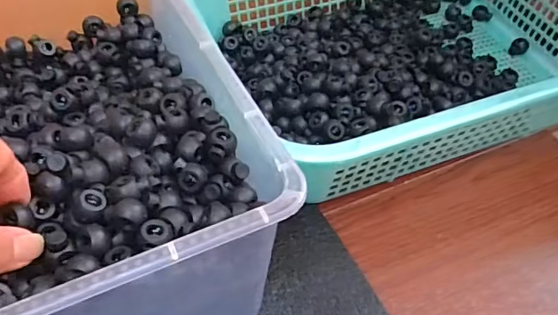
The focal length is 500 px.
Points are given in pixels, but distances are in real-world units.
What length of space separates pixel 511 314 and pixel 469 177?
0.12 metres

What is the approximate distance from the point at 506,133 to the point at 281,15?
0.27 meters

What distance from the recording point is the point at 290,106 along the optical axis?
1.412ft

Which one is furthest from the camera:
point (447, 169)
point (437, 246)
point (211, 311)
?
point (447, 169)

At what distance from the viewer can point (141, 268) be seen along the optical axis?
219mm

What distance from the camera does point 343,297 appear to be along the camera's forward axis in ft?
1.19

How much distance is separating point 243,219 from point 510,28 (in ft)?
1.49

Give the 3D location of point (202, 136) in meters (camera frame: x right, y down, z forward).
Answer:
(-0.048, -0.012, 0.313)

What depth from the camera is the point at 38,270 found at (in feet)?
0.86

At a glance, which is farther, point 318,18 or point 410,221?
point 318,18

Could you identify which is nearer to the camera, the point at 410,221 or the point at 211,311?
the point at 211,311

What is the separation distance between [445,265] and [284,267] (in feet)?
0.41

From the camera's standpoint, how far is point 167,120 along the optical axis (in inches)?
12.39

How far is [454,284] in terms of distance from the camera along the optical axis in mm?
379

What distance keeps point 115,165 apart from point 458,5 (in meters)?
0.47

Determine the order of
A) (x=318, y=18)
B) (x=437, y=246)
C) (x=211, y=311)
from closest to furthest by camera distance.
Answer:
(x=211, y=311) < (x=437, y=246) < (x=318, y=18)

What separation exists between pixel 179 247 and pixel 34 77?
0.26 m

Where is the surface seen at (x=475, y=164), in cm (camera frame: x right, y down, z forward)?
(17.7, 0.7, 45.2)

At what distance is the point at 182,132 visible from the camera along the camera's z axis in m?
0.32

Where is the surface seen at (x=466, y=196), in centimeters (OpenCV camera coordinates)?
(16.1, 3.4, 43.0)

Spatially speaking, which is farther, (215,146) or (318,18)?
(318,18)

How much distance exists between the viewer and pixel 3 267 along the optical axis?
0.766 ft

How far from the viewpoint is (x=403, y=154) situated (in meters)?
0.40
